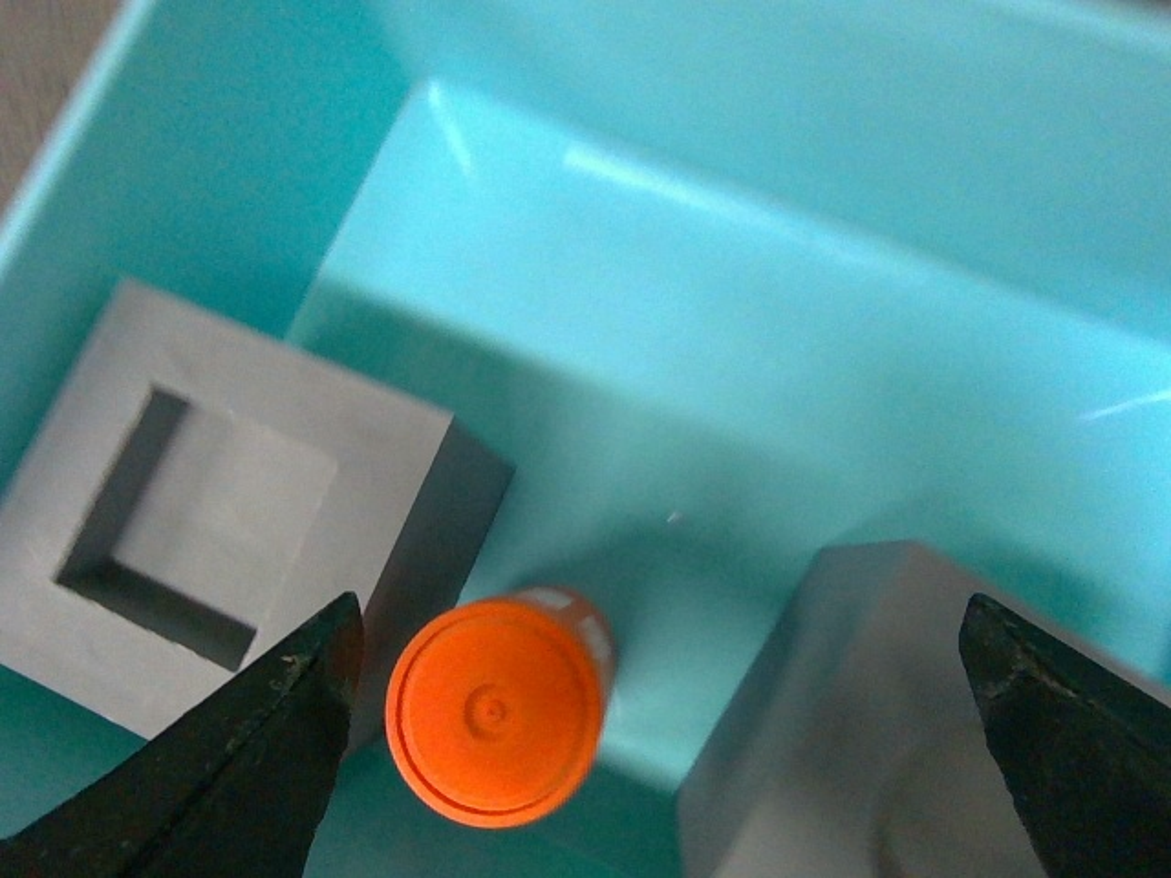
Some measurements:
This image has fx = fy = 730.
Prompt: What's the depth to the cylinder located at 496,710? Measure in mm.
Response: Roughly 148 mm

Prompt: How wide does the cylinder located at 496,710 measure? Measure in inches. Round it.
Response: Roughly 2 in

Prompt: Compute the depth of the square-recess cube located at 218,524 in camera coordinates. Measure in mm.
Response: Roughly 175 mm

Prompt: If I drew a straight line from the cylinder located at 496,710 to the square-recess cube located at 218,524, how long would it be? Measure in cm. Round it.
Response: Roughly 8 cm

